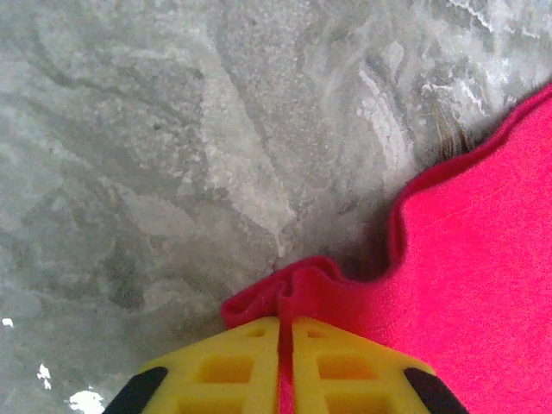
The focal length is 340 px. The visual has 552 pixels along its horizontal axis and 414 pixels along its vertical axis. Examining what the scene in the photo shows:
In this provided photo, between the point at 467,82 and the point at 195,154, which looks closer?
the point at 195,154

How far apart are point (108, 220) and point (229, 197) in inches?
1.07

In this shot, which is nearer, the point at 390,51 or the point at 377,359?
the point at 377,359

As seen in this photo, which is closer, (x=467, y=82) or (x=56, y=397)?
(x=56, y=397)

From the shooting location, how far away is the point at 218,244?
0.275 feet

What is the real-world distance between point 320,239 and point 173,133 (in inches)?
1.87

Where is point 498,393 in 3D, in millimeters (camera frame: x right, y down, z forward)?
(90, 77, 138)

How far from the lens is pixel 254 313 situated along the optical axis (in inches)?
3.40

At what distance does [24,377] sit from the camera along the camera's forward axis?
74 millimetres

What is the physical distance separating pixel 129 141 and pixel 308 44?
47mm

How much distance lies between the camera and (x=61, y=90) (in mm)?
64

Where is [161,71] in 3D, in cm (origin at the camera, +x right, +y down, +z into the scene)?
(-2.5, -2.8, 7.0)

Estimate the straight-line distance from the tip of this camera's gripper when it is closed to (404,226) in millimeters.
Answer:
45

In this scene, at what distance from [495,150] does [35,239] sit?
12.6cm

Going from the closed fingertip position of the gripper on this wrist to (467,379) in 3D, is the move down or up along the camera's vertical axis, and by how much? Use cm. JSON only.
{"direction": "down", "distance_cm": 3.1}

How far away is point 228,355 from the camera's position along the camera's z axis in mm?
70

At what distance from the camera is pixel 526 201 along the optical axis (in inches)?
4.59

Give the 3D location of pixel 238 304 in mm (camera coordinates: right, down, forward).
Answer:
(-11, 25, 88)

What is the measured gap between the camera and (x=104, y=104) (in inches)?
2.65

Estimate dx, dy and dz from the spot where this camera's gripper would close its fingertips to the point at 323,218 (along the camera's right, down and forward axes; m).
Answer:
(0.011, -0.032, 0.001)

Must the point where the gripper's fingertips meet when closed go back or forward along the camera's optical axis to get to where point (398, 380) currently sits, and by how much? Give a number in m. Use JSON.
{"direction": "back", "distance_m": 0.034}

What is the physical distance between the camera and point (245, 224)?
0.09 m

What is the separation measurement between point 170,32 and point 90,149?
0.095 feet

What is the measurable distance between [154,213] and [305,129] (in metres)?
0.04

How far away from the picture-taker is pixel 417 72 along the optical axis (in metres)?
0.09
